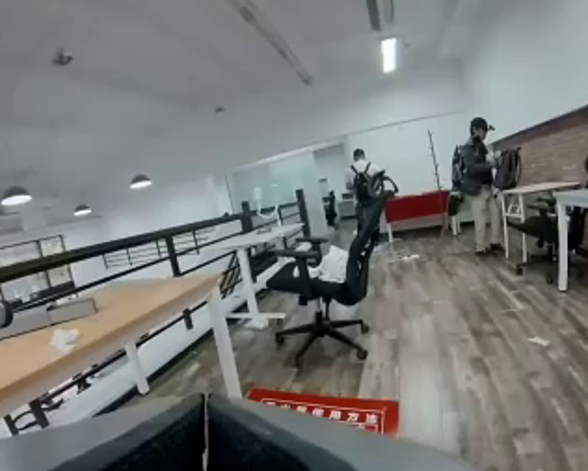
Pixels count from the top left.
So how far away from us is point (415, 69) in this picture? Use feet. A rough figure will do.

16

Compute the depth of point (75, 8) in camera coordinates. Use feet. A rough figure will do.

6

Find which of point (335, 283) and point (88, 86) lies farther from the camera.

point (88, 86)

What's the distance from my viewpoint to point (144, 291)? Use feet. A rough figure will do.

3

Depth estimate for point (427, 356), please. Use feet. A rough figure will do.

5

